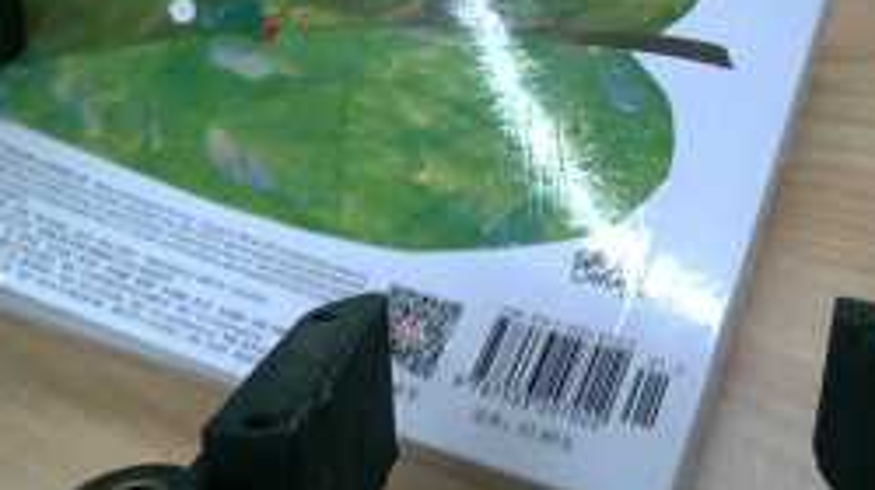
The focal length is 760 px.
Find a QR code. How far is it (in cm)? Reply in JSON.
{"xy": [425, 316], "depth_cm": 13.0}
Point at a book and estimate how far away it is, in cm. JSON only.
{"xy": [446, 106], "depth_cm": 14.7}
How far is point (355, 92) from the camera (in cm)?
14.8
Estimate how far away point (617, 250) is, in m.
0.133
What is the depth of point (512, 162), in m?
0.141
